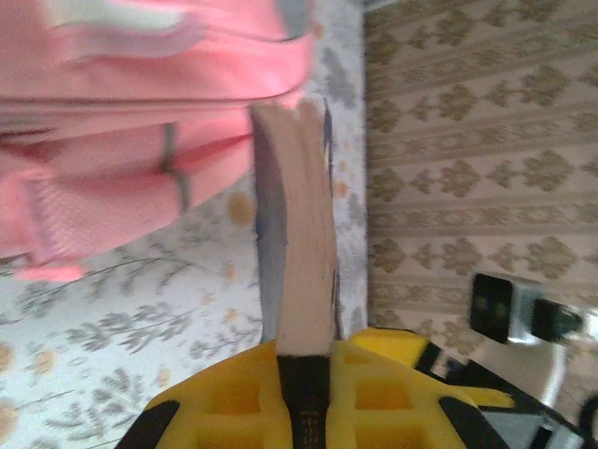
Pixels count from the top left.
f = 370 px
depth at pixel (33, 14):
127mm
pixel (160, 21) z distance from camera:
151mm
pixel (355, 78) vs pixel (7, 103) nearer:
pixel (7, 103)
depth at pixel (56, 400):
240mm
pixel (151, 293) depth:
303mm
